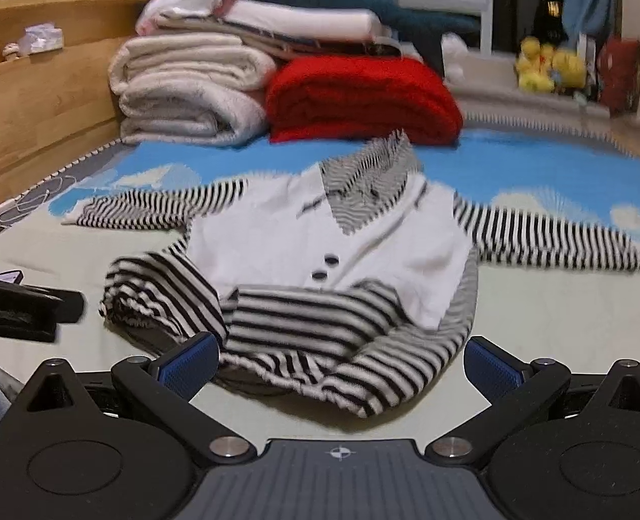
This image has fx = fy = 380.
Tell me the depth offset from the point at (162,486) to the point at (462,102). Report lengths in mm.

1268

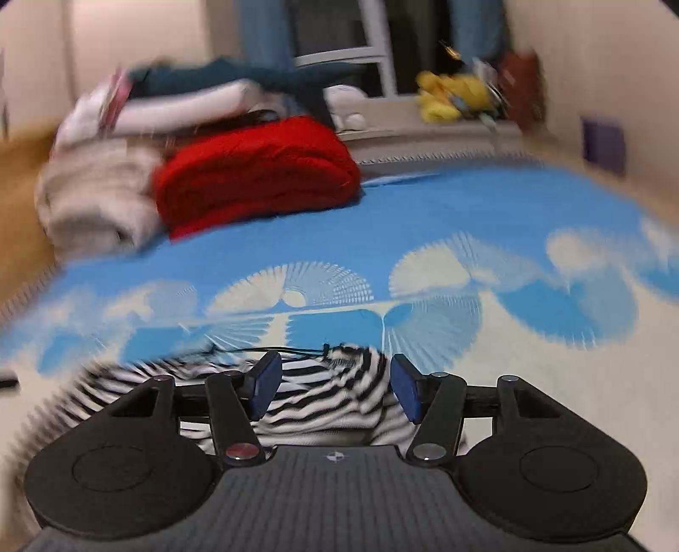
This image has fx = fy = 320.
Tell me the depth offset from the point at (446,361) to the point at (310,170). Report lengths in mm.

405

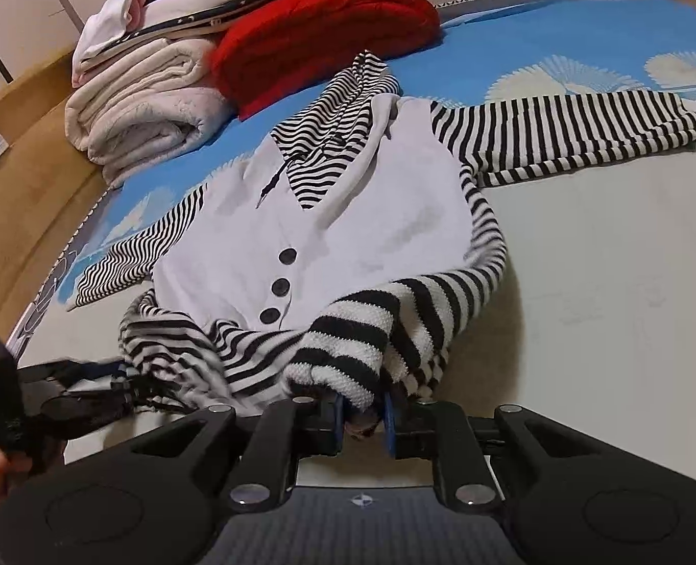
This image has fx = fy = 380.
Tell me the depth offset from the point at (246,523) to the point at (90,143). Report lengths in mm.

967

